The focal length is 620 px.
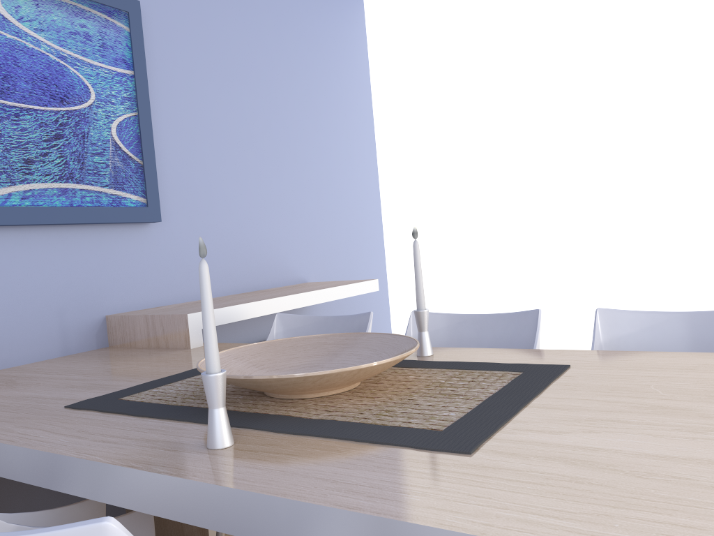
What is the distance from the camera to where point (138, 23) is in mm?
2511

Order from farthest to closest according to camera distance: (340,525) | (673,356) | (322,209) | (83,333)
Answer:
1. (322,209)
2. (83,333)
3. (673,356)
4. (340,525)

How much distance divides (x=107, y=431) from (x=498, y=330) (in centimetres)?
121

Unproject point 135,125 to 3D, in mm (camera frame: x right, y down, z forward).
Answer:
(-887, -568, 2476)

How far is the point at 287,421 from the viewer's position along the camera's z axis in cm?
112

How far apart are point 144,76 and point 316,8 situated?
152 centimetres

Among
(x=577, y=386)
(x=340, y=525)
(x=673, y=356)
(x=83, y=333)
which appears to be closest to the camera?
(x=340, y=525)

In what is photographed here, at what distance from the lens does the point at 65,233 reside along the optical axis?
2277 millimetres

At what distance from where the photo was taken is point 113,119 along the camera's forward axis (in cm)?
239

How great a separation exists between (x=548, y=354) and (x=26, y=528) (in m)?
1.16

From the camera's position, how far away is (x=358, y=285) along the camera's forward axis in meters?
3.07

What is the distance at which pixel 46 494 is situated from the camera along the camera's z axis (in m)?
2.16

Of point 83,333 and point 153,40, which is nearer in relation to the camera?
point 83,333

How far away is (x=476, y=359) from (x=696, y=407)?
59cm

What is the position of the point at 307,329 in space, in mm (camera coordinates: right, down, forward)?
(-190, 233, 2362)

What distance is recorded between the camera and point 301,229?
346cm

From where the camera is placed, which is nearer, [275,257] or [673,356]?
[673,356]

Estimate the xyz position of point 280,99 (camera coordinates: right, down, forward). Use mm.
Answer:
(-415, -916, 3363)

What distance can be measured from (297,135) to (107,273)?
146 cm

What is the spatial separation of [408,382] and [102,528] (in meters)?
0.85

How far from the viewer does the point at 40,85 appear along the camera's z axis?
2.15 meters

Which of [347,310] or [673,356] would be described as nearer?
[673,356]

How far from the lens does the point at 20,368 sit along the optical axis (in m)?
2.04
